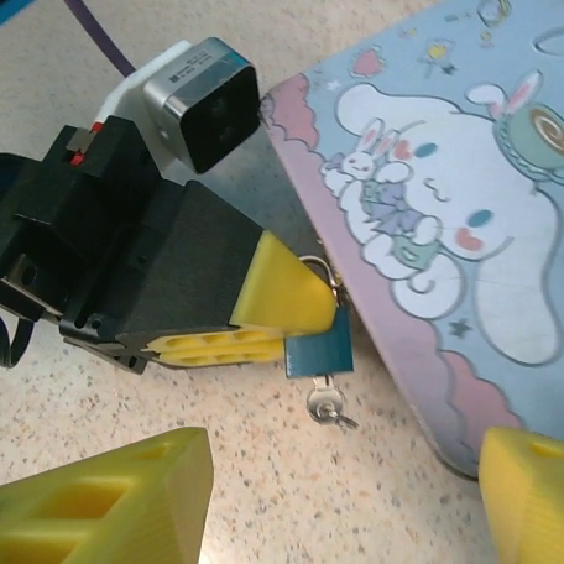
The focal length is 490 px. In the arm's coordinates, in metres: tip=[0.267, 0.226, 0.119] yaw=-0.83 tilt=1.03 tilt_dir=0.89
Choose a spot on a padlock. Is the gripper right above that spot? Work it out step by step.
Padlock: at (318, 349)
Spot straight below the gripper: (416, 509)
Offset right in the picture: about -0.026 m
Offset up in the picture: about 0.049 m
Picture right, in the arm's axes = (cos(yaw), sin(yaw)) = (cos(-0.83), sin(-0.83)) = (0.675, -0.738)
Picture up, in the arm's axes = (-sin(yaw), cos(yaw)) = (0.738, 0.675)
Move = offset right * picture right + offset up * picture up = -0.026 * (0.675, -0.738) + 0.049 * (0.738, 0.675) = (0.019, 0.052) m
New position = tip + move = (0.267, 0.226) + (0.019, 0.052) = (0.286, 0.278) m
Length of the move = sqrt(0.019^2 + 0.052^2) = 0.055 m
Lined up (within 0.02 m)? 0.055 >= 0.02, so no
